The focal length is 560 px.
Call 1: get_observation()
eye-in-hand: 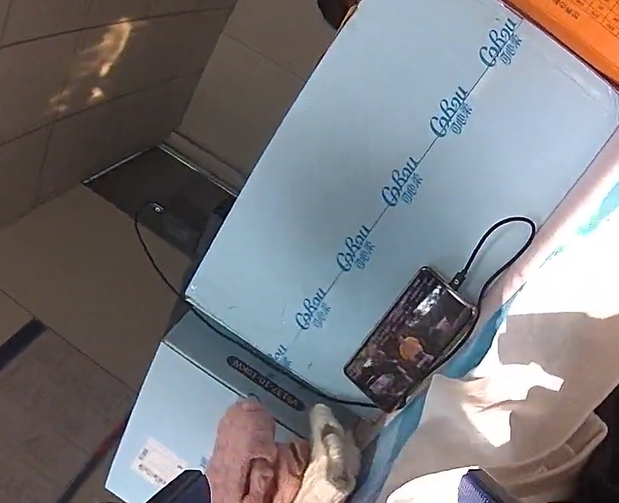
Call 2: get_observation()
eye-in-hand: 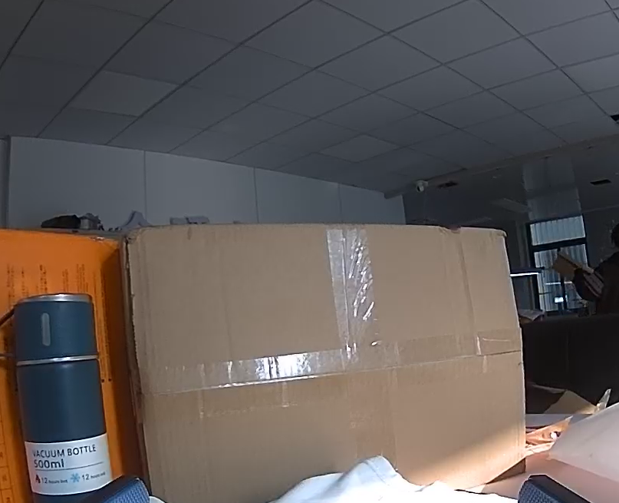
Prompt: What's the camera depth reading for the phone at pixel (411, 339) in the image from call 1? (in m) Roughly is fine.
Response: Approx. 0.6 m.

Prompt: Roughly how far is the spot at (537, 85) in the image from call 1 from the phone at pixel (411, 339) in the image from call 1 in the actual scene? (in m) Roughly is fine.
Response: Approx. 0.3 m.

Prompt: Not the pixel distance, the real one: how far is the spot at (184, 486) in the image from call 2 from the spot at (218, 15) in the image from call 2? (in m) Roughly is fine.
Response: Approx. 2.9 m.

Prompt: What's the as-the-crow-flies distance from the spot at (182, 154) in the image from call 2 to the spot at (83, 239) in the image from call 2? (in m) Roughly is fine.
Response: Approx. 4.6 m.

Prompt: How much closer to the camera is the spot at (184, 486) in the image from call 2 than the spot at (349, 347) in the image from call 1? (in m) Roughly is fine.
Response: 0.2 m.

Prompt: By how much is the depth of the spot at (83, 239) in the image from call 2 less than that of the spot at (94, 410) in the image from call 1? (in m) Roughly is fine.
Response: 2.2 m.

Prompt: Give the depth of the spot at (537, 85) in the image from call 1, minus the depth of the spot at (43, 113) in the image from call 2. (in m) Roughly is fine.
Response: -3.2 m.

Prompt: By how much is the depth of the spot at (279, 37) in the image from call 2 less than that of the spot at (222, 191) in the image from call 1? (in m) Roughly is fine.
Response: 1.5 m.

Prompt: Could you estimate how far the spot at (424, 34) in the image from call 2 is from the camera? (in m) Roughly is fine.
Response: Approx. 3.3 m.

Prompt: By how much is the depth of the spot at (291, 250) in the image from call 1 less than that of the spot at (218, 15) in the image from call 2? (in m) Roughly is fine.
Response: 2.3 m.

